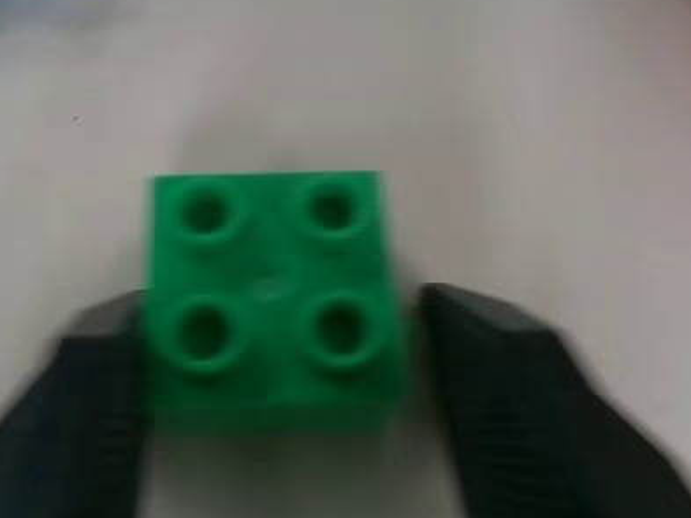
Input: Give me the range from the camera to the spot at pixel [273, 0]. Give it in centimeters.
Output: I'd estimate 13.2 cm.
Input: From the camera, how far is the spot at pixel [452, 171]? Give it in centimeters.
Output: Roughly 11.6 cm from the viewpoint.
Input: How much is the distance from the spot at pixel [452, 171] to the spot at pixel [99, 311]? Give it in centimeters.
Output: 6.0 cm or so.
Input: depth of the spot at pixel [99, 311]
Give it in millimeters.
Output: Somewhere near 90 mm.
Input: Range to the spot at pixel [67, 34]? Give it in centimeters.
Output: I'd estimate 12.5 cm.
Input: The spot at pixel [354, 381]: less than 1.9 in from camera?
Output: no
